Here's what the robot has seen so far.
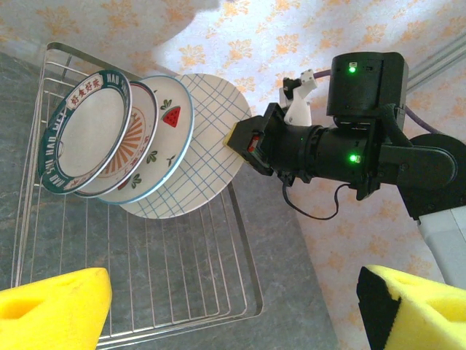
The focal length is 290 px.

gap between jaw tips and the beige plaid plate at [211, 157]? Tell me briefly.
My estimate: 32.6 centimeters.
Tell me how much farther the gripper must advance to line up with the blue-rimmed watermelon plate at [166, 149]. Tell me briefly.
Roughly 29.4 centimeters.
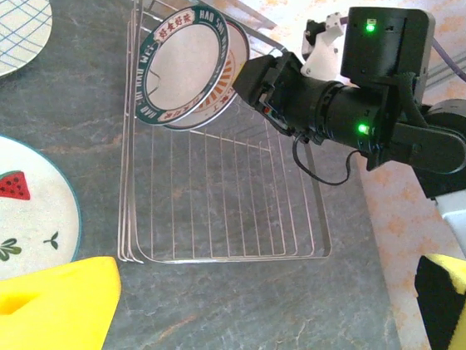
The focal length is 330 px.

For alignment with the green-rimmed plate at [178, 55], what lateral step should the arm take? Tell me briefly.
About 12.4 centimeters left.
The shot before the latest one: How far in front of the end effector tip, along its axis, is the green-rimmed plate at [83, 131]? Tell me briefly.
Estimated 30.7 centimeters.
